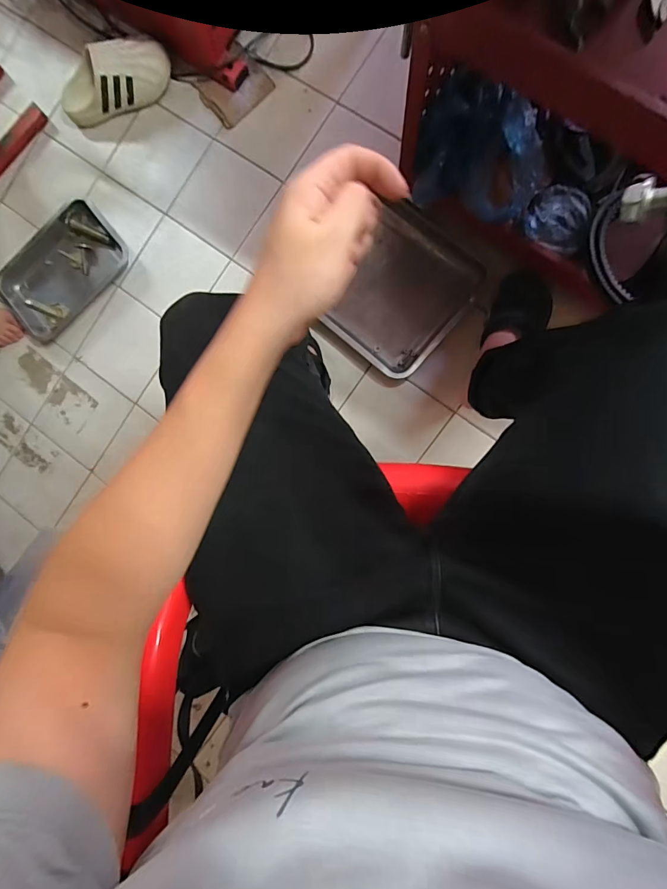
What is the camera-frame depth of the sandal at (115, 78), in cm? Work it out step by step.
Edges: (66, 84), (169, 83)
True span across the view ≈ 22.2 cm
Apparent span = √((169 − 66)² + (84 − 83)²) = 103 px
Focal length ≈ 400 px
Depth = focal length × true span / apparent span = 400 × 22.2 / 103 = 86.2 cm
